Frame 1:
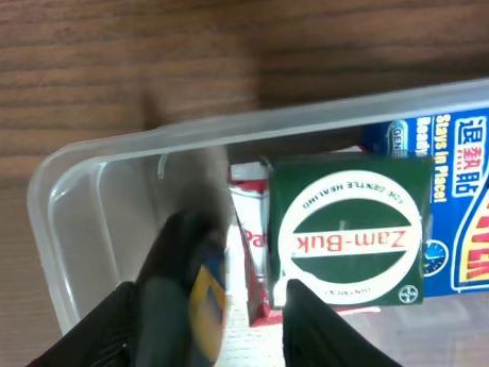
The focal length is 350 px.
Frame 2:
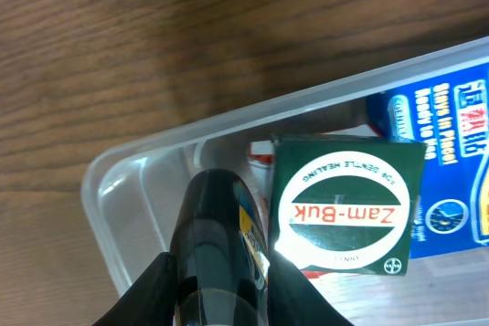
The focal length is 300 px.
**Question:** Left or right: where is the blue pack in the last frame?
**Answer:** right

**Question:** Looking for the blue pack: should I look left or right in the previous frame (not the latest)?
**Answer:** right

